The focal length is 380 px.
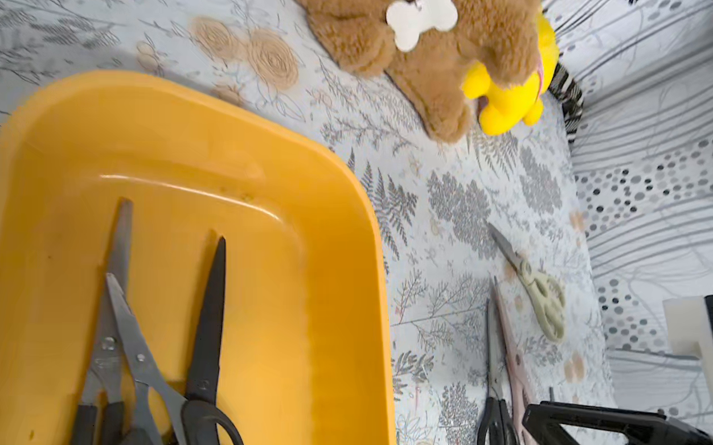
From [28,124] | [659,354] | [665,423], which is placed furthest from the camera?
[659,354]

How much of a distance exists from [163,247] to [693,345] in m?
0.307

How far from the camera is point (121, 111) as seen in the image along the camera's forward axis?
170 millimetres

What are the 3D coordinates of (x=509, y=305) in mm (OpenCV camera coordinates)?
(186, 95, 447)

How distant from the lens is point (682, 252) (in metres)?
0.634

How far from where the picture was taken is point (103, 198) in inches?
7.75

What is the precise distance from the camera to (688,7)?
1.985 ft

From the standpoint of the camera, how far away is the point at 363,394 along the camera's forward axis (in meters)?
0.208

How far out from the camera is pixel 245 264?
234mm

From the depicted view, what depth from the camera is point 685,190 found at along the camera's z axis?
65.1 centimetres

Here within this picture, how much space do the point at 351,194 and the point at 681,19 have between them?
719mm

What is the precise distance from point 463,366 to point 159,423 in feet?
0.882

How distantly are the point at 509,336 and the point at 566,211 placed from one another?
0.343m

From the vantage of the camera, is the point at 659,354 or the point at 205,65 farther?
the point at 659,354

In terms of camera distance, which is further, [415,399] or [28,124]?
[415,399]

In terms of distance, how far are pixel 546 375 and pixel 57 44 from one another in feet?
1.773

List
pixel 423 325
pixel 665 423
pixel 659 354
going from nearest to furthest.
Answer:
pixel 665 423
pixel 423 325
pixel 659 354

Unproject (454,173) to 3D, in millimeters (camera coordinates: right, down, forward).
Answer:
(111, -49, 435)

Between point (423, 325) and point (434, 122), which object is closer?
point (423, 325)

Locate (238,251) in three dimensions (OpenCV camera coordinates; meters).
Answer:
(-0.069, 0.018, 0.233)

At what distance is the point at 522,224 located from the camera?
1.713ft

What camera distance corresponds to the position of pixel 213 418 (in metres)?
0.185

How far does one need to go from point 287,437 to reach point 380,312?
0.091 meters
